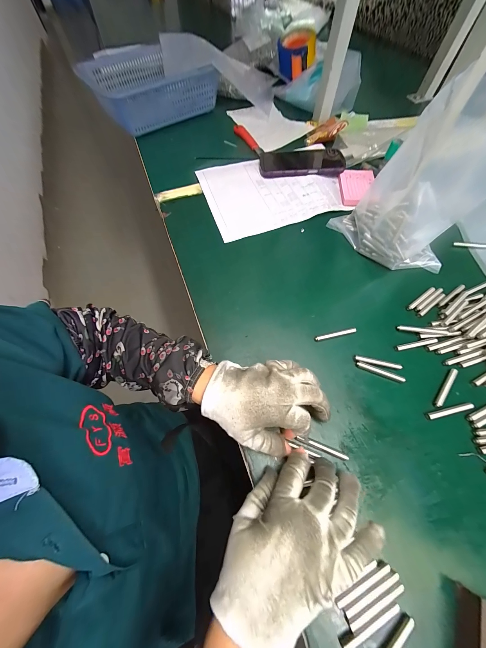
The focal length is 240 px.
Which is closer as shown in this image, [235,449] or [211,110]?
[235,449]

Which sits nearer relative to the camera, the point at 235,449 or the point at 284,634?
the point at 284,634

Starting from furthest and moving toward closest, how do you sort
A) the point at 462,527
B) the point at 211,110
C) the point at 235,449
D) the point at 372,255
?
the point at 211,110
the point at 235,449
the point at 372,255
the point at 462,527

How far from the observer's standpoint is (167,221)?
1.471 ft

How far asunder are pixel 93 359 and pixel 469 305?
507mm

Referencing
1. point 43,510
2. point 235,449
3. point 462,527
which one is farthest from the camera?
point 235,449

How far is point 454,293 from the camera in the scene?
0.363 meters

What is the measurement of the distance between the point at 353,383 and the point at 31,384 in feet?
1.072

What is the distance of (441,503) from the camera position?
0.250m

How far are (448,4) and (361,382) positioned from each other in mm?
1248

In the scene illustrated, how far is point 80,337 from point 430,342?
1.426ft

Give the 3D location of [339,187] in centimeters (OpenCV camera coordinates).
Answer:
(19.7, -27.9, 49.2)

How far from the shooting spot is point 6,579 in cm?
13.1

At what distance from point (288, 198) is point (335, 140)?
240 millimetres

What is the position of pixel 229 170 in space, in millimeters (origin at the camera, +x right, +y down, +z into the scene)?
(-29, -336, 525)

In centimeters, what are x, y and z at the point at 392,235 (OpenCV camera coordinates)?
(23.2, -13.8, 37.4)

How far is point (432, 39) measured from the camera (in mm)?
818

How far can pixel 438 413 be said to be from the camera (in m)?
0.285

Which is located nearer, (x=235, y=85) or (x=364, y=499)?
(x=364, y=499)

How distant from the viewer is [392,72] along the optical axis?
97.0 cm

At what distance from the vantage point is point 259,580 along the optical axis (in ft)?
0.589

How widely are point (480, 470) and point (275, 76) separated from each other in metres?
1.078

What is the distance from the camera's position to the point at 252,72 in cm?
72.3
